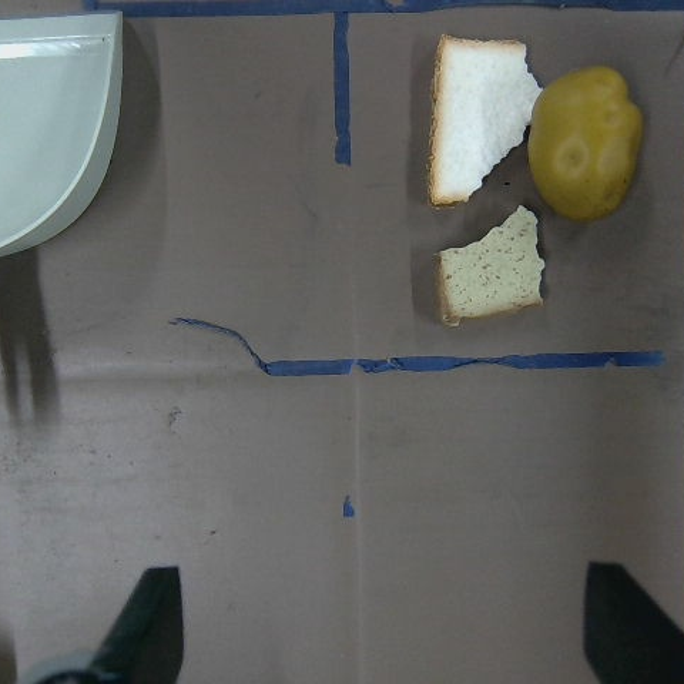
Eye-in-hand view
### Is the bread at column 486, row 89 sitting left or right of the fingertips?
right

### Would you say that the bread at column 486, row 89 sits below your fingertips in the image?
no

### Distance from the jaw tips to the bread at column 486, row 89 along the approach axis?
about 28.6 centimeters

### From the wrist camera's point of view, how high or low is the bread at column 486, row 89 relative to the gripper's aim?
up 18.9 centimeters

